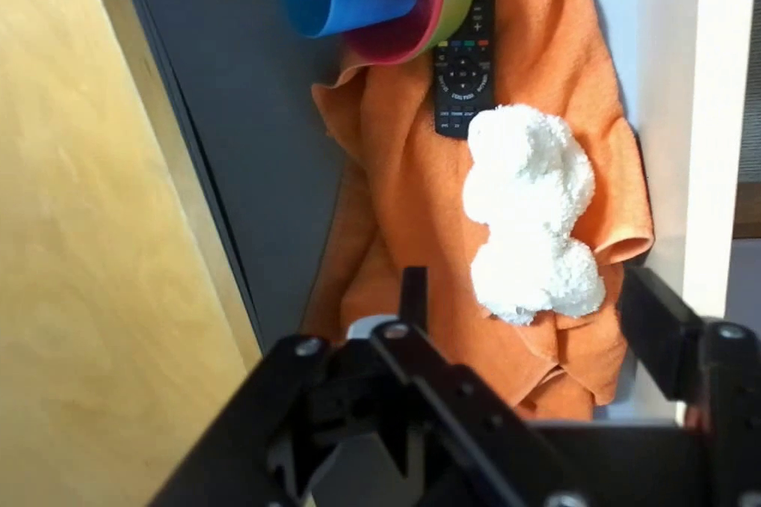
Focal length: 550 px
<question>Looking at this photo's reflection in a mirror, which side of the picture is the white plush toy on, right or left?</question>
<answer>left</answer>
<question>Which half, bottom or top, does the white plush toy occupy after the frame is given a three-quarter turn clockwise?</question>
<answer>top</answer>
